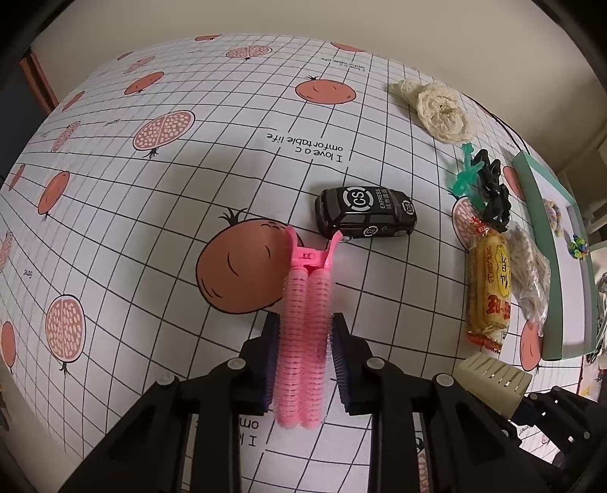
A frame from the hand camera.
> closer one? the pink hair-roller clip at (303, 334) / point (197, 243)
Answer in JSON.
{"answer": "pink hair-roller clip at (303, 334)"}
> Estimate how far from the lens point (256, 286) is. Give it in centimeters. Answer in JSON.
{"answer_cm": 14.1}
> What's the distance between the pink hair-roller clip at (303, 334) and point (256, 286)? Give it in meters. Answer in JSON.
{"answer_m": 0.048}
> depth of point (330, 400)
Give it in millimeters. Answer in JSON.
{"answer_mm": 122}
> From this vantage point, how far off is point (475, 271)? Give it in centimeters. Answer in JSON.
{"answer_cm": 14.5}
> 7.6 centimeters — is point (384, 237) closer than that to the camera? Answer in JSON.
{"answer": false}
